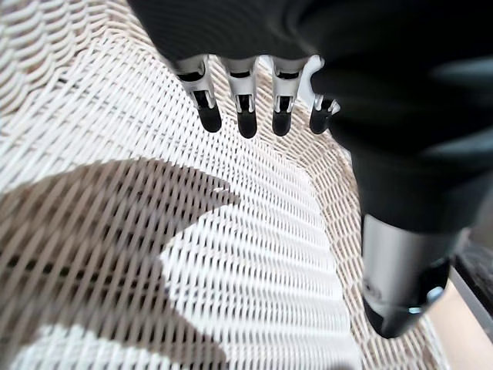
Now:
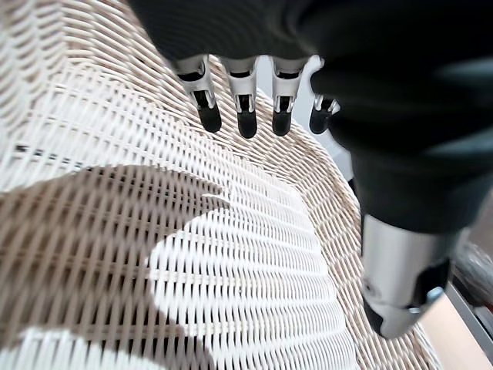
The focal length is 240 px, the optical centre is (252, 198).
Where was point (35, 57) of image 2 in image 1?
[81, 16]
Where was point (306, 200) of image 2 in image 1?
[315, 184]
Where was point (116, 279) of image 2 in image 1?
[125, 190]
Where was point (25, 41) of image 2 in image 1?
[75, 0]
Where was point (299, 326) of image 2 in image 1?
[292, 282]
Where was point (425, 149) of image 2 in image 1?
on the gripper
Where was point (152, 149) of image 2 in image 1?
[170, 108]
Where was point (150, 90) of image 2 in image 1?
hidden
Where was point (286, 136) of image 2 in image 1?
[296, 117]
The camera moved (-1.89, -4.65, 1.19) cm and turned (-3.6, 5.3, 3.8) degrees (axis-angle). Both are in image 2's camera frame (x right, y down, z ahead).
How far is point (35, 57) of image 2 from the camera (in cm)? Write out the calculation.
Same point in image 1: (81, 16)
Lens distortion: small
With the camera's turn undone = (81, 16) rotated by (3.6, -5.3, -3.8) degrees = (20, -11)
Parallax in y = -11 − 57 = -68 px
Pixels from centre = -11 − 198 = -209 px
Depth = (focal length × move down − pixels from centre × move ahead) ÷ parallax = (240 × (-4.65) − (-209) × 1.19) ÷ (-68) = (-1116 − (-248.71)) ÷ (-68) = -867.29 ÷ (-68) = 12.8 cm
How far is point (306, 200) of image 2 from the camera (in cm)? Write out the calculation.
Same point in image 1: (315, 184)
Lens distortion: small
With the camera's turn undone = (315, 184) rotated by (3.6, -5.3, -3.8) degrees = (291, 166)
Parallax in y = 166 − 200 = -34 px
Pixels from centre = 166 − 198 = -32 px
Depth = (focal length × move down − pixels from centre × move ahead) ÷ parallax = (240 × (-4.65) − (-32) × 1.19) ÷ (-34) = (-1116 − (-38.08)) ÷ (-34) = -1077.92 ÷ (-34) = 31.7 cm
